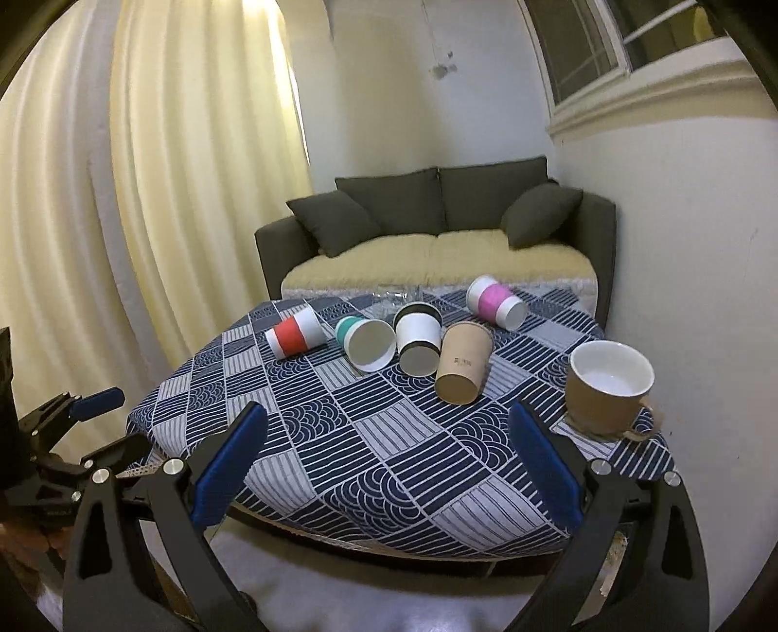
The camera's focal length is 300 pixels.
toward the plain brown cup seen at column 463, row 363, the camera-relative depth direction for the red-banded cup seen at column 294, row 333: closer
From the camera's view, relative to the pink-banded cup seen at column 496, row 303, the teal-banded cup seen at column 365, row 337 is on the left.
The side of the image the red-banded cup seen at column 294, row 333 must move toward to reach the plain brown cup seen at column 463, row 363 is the right.
